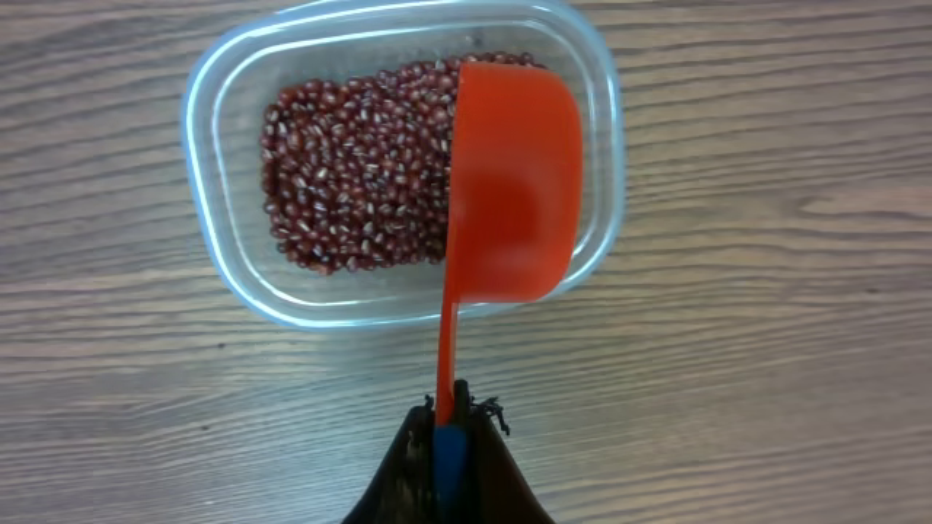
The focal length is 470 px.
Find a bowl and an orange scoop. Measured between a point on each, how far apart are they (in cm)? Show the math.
Bowl: at (331, 38), depth ≈ 16.8 cm
Orange scoop: at (516, 175), depth ≈ 9.9 cm
Gap across the image ≈ 8.5 cm
Depth gap = 16.8 − 9.9 = 6.9 cm
Distance = √(gap across the image² + depth gap²) = √(8.5² + 6.9²) = 10.9 cm
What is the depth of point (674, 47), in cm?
24.5
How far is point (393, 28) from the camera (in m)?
0.169
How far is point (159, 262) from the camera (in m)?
0.242
